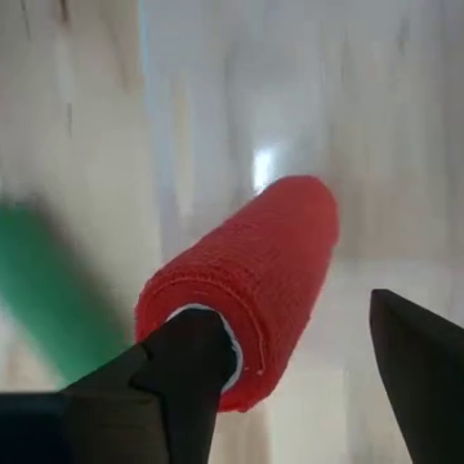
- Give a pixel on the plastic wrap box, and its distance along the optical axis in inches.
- Not in view
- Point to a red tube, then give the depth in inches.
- (246, 286), 3.7 in
